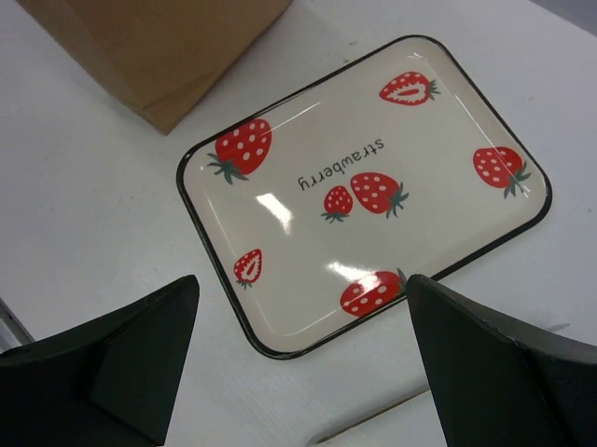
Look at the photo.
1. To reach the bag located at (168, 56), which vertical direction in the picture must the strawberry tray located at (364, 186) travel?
up
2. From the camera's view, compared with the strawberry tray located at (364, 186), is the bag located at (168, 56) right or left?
left
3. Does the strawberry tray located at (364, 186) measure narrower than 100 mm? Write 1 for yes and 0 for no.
0
